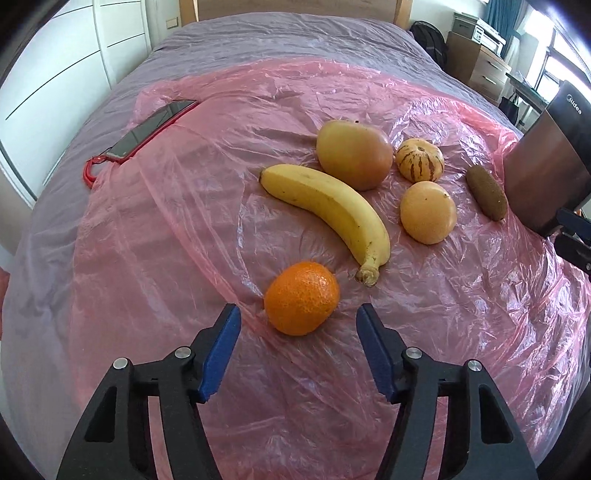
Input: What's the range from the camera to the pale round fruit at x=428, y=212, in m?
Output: 0.150
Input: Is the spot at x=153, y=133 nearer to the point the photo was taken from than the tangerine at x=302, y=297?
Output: no
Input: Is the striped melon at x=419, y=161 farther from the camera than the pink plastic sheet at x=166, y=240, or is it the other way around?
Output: striped melon
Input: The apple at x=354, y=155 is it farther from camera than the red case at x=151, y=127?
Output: no
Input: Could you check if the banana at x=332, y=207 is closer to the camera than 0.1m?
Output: no
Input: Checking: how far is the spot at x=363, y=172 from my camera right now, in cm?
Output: 17.8
